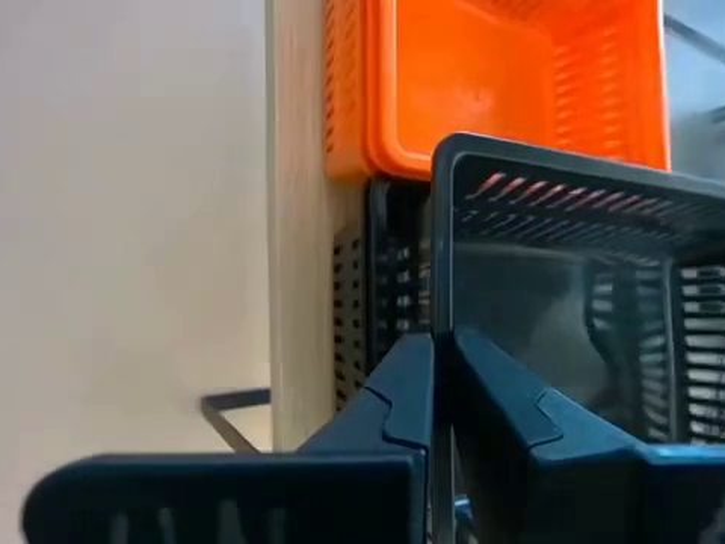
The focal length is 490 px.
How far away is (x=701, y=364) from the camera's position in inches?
7.15

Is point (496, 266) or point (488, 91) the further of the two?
point (488, 91)

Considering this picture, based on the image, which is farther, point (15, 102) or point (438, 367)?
point (15, 102)

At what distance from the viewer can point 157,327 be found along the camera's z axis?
30.8 cm

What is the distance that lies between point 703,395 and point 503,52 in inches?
7.90

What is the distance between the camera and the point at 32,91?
28.4 centimetres

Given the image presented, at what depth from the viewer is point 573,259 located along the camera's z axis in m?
0.18

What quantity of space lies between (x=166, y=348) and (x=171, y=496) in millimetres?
296

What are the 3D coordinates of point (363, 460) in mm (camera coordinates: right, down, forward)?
(0, 13, 35)

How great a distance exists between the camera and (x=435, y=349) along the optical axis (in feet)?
0.31

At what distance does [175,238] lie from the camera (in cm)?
31.6

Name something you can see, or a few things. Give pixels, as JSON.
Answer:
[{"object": "shelf", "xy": [298, 302]}]

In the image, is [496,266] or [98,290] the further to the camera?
[98,290]

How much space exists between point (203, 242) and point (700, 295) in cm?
27.6

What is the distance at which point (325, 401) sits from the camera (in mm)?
191

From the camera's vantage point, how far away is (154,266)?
0.31 m

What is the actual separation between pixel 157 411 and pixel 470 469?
268mm

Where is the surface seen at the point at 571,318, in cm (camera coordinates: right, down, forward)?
(7.9, 1.7, 18.0)
